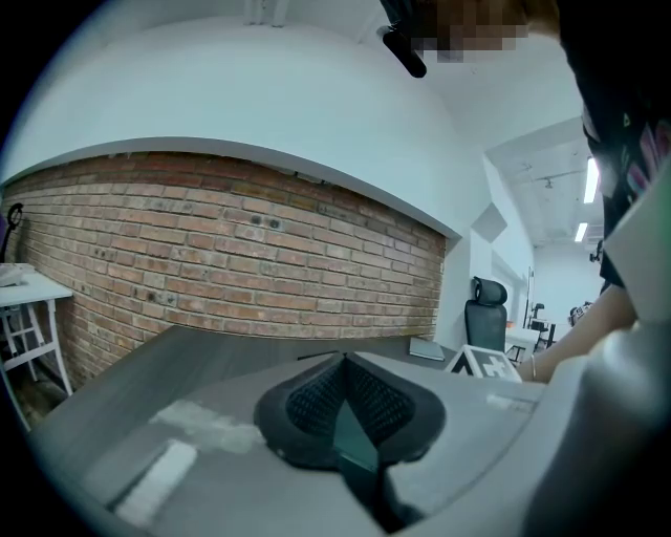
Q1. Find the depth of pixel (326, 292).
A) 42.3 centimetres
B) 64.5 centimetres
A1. B

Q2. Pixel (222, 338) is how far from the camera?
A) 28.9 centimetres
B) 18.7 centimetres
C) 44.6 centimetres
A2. C

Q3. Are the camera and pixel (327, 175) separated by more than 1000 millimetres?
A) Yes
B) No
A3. B

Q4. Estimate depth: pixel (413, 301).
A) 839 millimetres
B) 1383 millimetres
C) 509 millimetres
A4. A

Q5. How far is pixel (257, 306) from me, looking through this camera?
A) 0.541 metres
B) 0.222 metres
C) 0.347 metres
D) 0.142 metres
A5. A

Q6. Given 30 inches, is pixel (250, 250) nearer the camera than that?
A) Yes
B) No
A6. A

